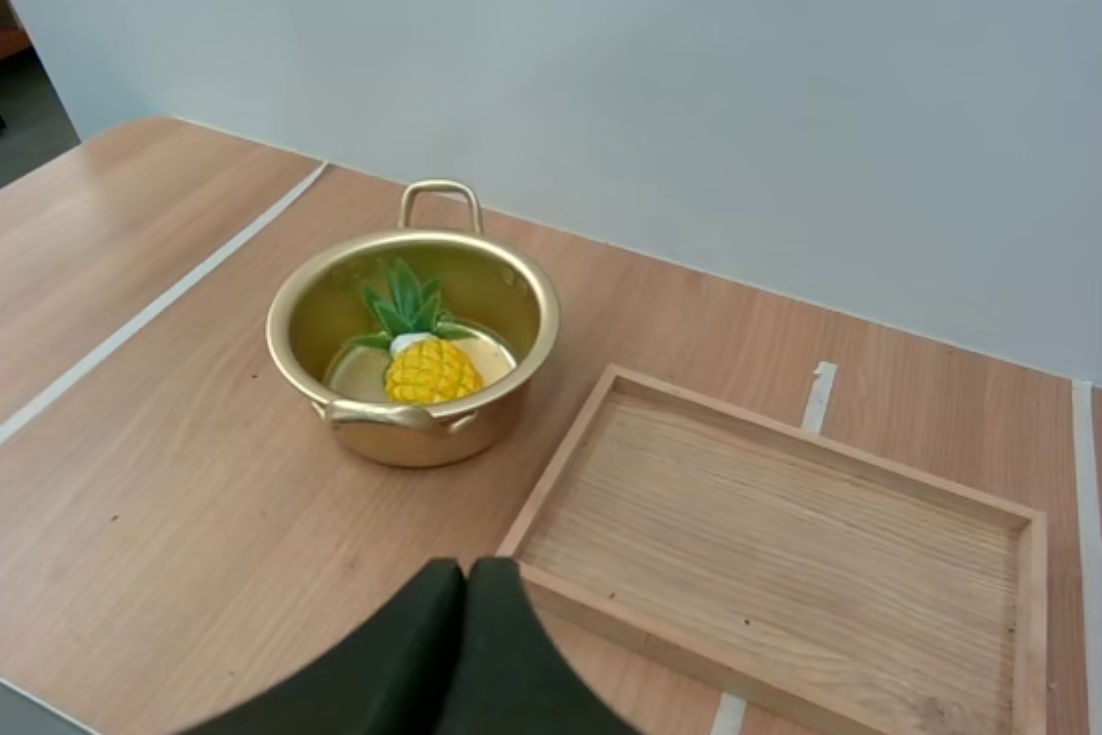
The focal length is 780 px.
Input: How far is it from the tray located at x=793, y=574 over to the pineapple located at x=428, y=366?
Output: 22.6 cm
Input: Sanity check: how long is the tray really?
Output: 26.0 cm
